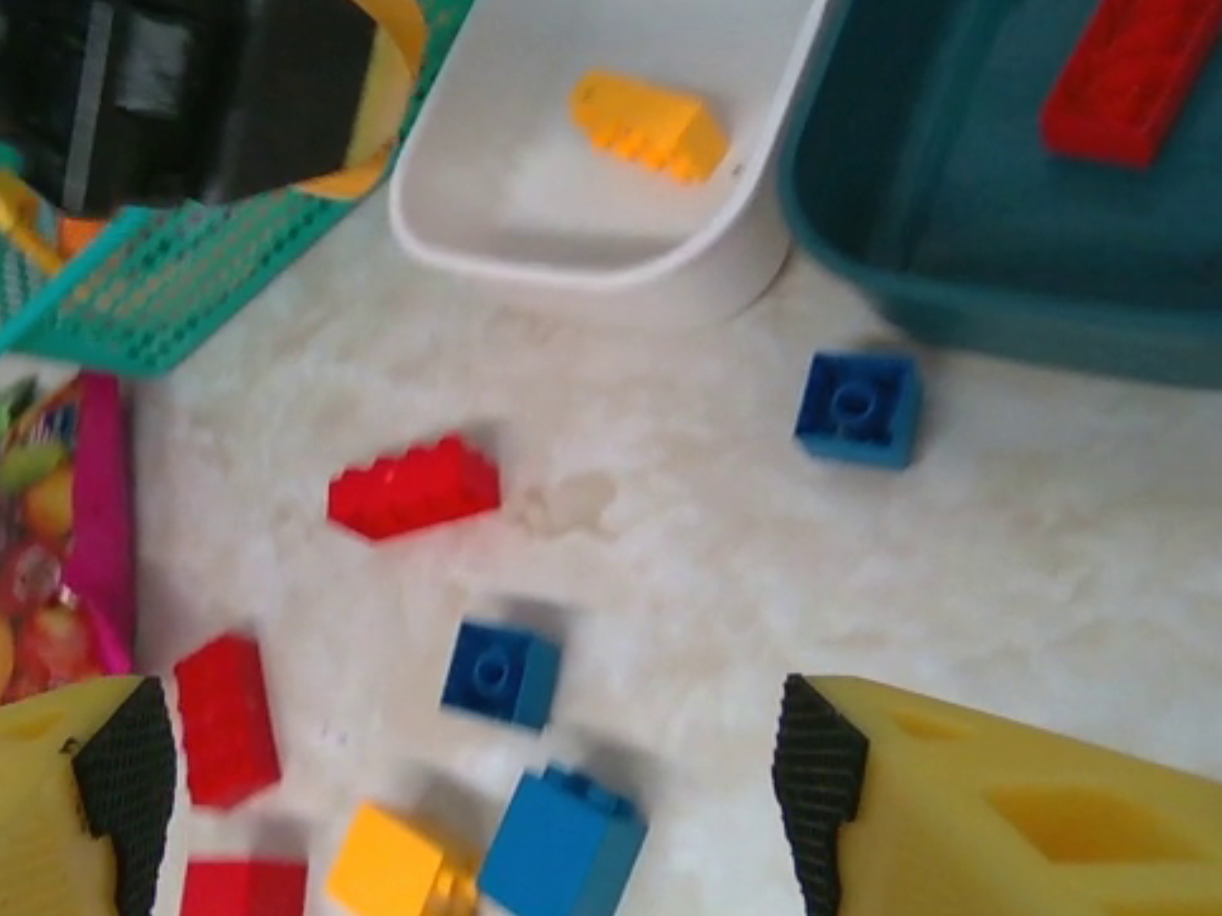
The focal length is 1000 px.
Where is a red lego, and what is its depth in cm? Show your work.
Location: (1137, 54)
Edges: (1085, 27), (1193, 83)
Size in pixels = sqrt((1193 - 1085)^2 + (83 - 27)^2) = 122 px
Physical size: about 3.7 cm
Depth = focal length * physical size / size in pixels = 1000 * 3.7 / 122 = 30.3 cm
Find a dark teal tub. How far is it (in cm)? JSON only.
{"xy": [879, 213], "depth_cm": 35.4}
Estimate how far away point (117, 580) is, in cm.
47.1
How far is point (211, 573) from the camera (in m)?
0.468
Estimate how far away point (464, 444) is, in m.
0.386
